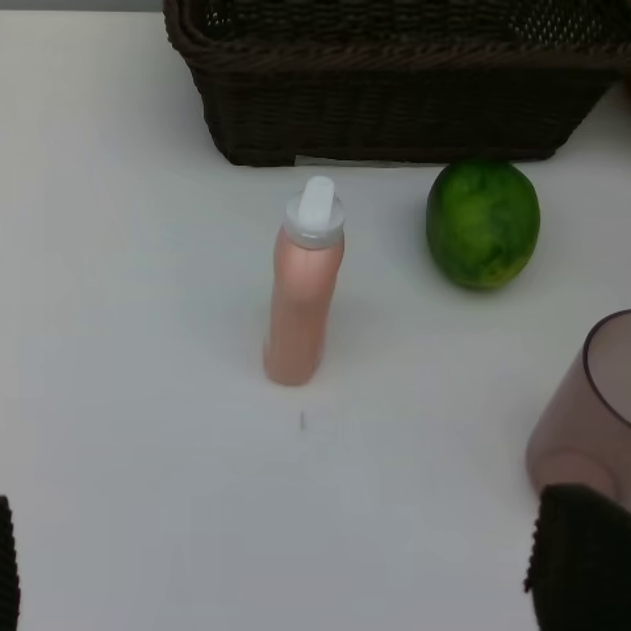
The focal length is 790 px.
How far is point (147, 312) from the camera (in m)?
0.46
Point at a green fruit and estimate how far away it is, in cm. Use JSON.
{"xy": [483, 213], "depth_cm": 44.3}
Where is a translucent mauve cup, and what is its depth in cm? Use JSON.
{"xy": [600, 434], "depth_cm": 33.0}
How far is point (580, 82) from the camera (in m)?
0.48
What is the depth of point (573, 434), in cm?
34.8
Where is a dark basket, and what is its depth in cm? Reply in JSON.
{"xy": [342, 79], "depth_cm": 47.0}
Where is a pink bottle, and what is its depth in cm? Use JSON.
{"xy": [310, 239], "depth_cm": 35.1}
